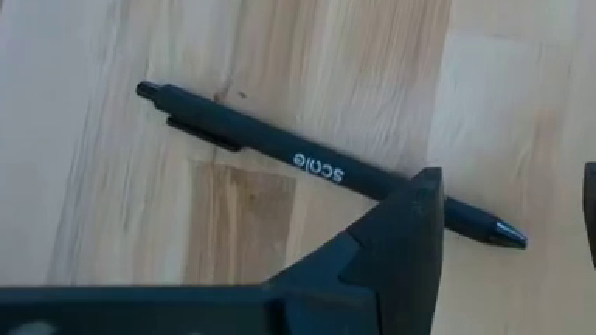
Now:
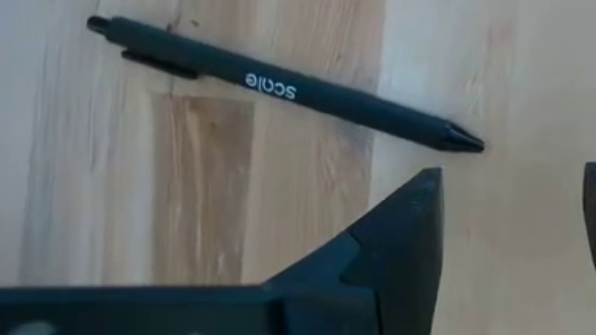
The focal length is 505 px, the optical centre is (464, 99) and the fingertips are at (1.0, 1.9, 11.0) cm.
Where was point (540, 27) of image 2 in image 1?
[587, 126]
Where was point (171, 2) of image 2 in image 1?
[221, 73]
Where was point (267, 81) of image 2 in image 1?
[315, 162]
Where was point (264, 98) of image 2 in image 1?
[308, 176]
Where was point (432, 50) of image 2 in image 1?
[479, 140]
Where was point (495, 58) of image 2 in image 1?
[541, 152]
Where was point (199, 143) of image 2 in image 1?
[236, 214]
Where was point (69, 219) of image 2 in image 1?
[94, 279]
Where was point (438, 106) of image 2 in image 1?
[483, 197]
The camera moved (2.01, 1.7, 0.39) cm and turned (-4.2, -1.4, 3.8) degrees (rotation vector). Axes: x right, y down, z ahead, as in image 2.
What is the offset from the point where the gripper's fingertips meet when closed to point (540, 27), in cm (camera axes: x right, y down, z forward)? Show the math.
Same point in image 1: (587, 126)
Lens distortion: small
Without the rotation = (587, 126) rotated by (4.2, 1.4, -3.8) degrees = (600, 80)
Parallax in x = 600 - 540 = 60 px
Pixels from centre = 600 - 464 = 136 px
Depth = (focal length * move right - pixels from centre * move ahead) / parallax = (505 * 2.01 - 136 * 0.39) / 60 = (1015.05 - 53.04) / 60 = 962.01 / 60 = 16.0 cm
Right of the camera = (x - centre x) * depth / focal length = (540 - 464) * 16.0 / 505 = 2.4 cm
Down from the camera = (y - centre y) * depth / focal length = (27 - 99) * 16.0 / 505 = -2.3 cm
Offset = (right, down, depth) - fingertips = (2.4, -2.3, 16.0) - (1.0, 1.9, 11.0) = (1.4, -4.2, 5.0) cm
If I closed now, would that point be between the fingertips? no
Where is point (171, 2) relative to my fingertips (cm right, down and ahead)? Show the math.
Same point in image 1: (221, 73)
Lens distortion: small
Without the rotation = (221, 73) rotated by (4.2, 1.4, -3.8) degrees = (232, 52)
Parallax in x = 232 - 171 = 61 px
Pixels from centre = 232 - 464 = -232 px
Depth = (focal length * move right - pixels from centre * move ahead) / parallax = (505 * 2.01 - (-232) * 0.39) / 61 = (1015.05 - (-90.48)) / 61 = 1105.53 / 61 = 18.1 cm
Right of the camera = (x - centre x) * depth / focal length = (171 - 464) * 18.1 / 505 = -10.5 cm
Down from the camera = (y - centre y) * depth / focal length = (2 - 99) * 18.1 / 505 = -3.5 cm
Offset = (right, down, depth) - fingertips = (-10.5, -3.5, 18.1) - (1.0, 1.9, 11.0) = (-11.5, -5.4, 7.1) cm
If I closed now, would that point be between the fingertips? no
